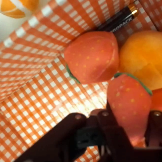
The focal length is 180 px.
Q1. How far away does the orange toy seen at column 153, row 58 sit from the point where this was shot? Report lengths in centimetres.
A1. 15.5

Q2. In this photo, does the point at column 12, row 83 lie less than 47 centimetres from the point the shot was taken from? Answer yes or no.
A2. yes

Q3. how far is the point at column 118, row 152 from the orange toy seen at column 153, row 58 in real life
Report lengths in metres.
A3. 0.100

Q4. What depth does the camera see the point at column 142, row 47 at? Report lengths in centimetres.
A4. 15.8

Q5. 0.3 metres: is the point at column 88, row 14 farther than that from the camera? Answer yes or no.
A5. no

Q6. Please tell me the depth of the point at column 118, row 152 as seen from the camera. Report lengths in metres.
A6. 0.083

